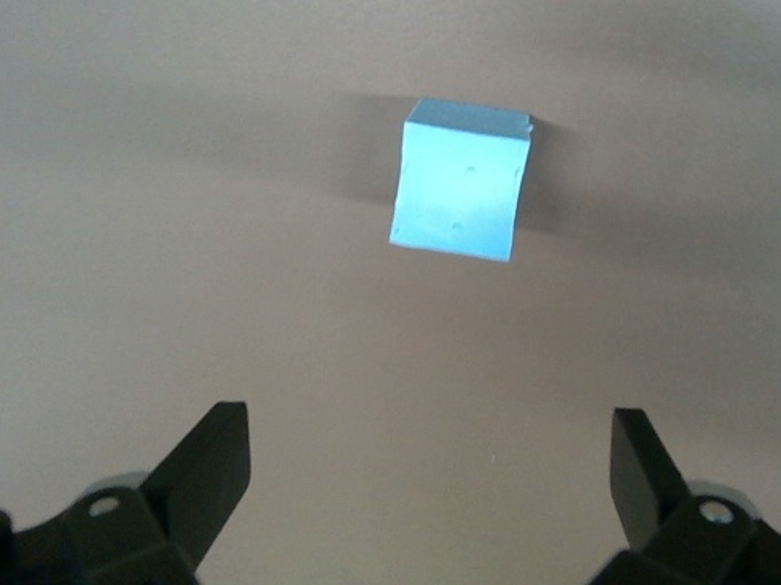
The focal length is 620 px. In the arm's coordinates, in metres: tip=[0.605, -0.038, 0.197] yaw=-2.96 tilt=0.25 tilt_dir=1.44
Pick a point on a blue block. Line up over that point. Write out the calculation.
Blue block: pixel (462, 151)
Where the gripper would land: (470, 246)
Error right in the image ~ -0.003 m
Error up in the image ~ 0.046 m
Image right, in the arm's axes = (cos(yaw), sin(yaw)) = (cos(-2.96), sin(-2.96)) = (-0.984, -0.181)
Image up, in the arm's axes = (-sin(yaw), cos(yaw)) = (0.181, -0.984)
Move = error right * image right + error up * image up = -0.003 * (-0.984, -0.181) + 0.046 * (0.181, -0.984) = (0.011, -0.045) m
Target = tip + move = (0.605, -0.038) + (0.011, -0.045) = (0.616, -0.083) m
Distance to move = sqrt(0.011**2 + (-0.045)**2) = 0.046 m
Lined up before the move (within 0.02 m)? 0.046 >= 0.02, so no
